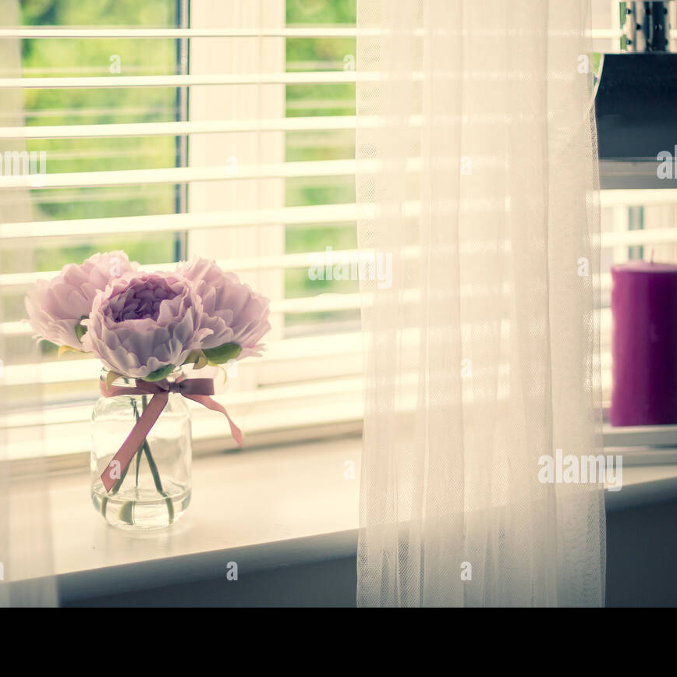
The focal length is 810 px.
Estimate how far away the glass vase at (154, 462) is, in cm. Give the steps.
Edges: (140, 394), (140, 532)
True size: about 14.2 cm
Size in pixels = 532 - 394 = 138 px
Distance = focal length * true size / size in pixels = 810 * 14.2 / 138 = 83.3 cm
